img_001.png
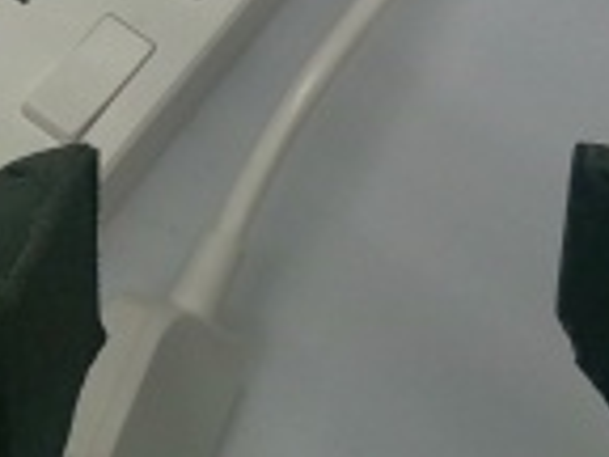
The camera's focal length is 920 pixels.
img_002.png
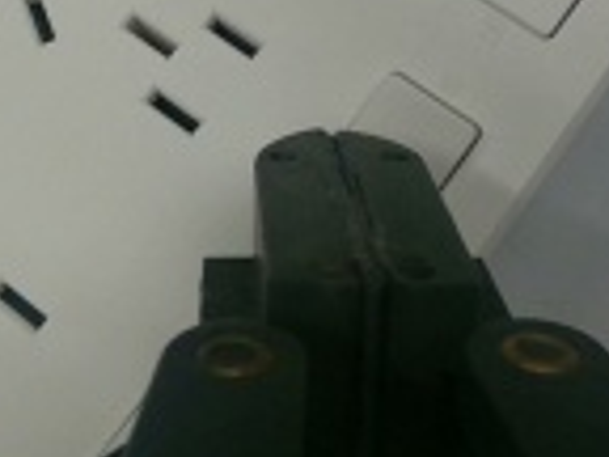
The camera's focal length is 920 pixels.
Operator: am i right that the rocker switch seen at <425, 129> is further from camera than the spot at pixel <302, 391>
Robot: yes
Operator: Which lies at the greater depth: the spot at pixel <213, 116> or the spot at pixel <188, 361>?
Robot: the spot at pixel <213, 116>
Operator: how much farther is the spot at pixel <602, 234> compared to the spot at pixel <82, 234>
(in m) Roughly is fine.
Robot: 0.02 m
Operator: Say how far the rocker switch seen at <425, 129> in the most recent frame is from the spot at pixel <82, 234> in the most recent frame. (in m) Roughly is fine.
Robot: 0.04 m
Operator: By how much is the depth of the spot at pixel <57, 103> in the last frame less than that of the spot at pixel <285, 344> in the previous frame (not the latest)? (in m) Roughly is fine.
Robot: 0.09 m
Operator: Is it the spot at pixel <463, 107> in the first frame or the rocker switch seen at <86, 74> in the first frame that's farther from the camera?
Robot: the spot at pixel <463, 107> in the first frame
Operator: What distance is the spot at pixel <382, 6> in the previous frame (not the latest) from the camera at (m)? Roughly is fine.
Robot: 0.20 m
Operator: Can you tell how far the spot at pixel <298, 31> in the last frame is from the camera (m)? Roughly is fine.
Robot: 0.12 m
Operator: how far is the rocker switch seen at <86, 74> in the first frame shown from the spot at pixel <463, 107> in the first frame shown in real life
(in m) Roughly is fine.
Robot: 0.09 m
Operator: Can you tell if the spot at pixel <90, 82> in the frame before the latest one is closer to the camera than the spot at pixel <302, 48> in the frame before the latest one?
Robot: yes
